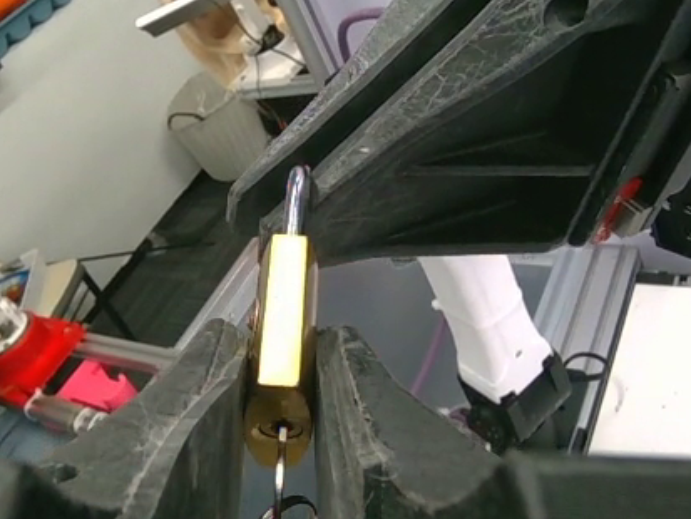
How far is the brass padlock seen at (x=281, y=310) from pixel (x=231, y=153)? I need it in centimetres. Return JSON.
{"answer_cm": 273.1}
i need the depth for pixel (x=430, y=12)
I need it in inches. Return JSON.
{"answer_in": 6.0}
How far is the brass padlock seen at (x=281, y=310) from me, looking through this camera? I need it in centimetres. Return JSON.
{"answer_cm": 12.6}
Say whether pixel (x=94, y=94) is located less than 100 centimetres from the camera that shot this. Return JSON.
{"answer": false}
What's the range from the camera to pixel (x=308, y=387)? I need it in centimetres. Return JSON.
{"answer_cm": 12.1}
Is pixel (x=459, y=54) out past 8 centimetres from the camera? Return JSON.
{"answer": true}
